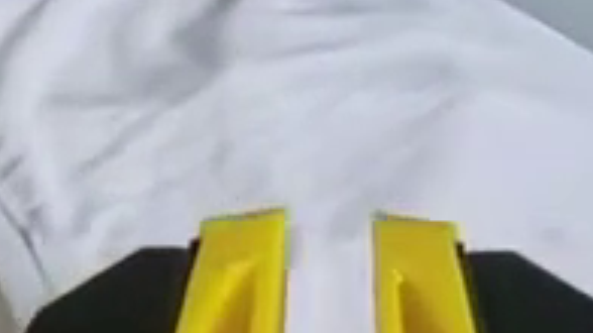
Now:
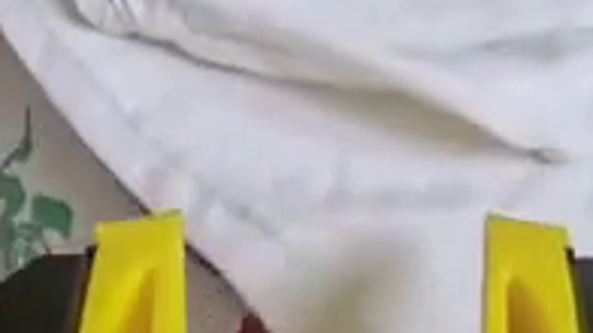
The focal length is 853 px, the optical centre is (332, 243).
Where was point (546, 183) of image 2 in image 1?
out of view
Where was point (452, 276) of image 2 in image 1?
out of view
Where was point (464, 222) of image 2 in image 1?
out of view
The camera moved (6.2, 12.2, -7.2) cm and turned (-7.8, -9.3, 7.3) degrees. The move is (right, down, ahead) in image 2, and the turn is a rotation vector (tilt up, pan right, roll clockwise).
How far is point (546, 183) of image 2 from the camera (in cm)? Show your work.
In image 1: out of view, so can't triangulate
Depth by eye ~ 26.5 cm
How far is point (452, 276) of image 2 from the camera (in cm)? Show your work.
In image 1: out of view, so can't triangulate
Depth by eye ~ 24.8 cm
